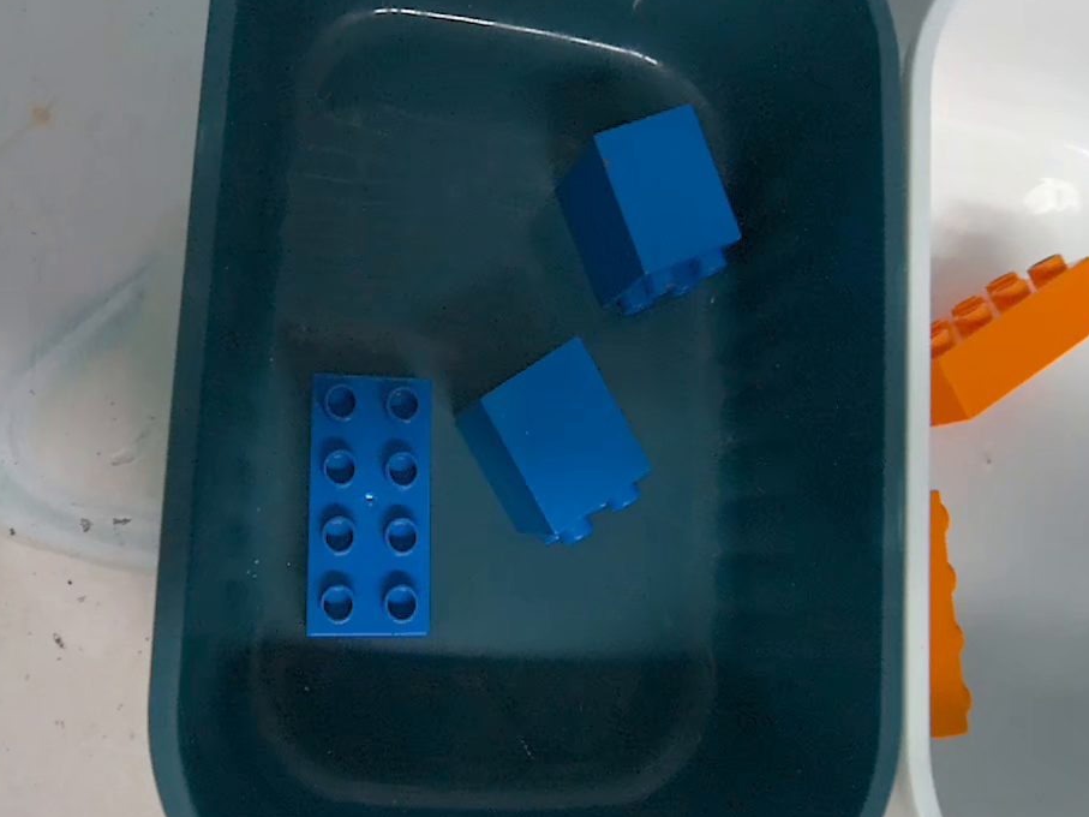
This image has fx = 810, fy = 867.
1. If you slide a card upward over the picture from the bottom, which of the small blue block at (371, 416) or the small blue lego at (644, 201) disappears sooner?
the small blue block
2. If the small blue block at (371, 416) and the dark teal tub at (587, 781) were each laid flat in a case, which would need the longer case, the small blue block at (371, 416) or the dark teal tub at (587, 781)?
the dark teal tub
3. Would you advise leaving a smaller empty area for the dark teal tub at (587, 781) than for the small blue lego at (644, 201) on a desk?
no
4. If a crop box centered on the small blue lego at (644, 201) were slid until it was centered on the small blue block at (371, 416), would it slide left or right?
left
5. Seen from the camera, does reaching the small blue lego at (644, 201) from its right put the hand between the small blue block at (371, 416) and the small blue lego at (644, 201)?
no
6. If the image is covered over from the top downward, is the small blue lego at (644, 201) hidden before the small blue block at (371, 416)?
yes
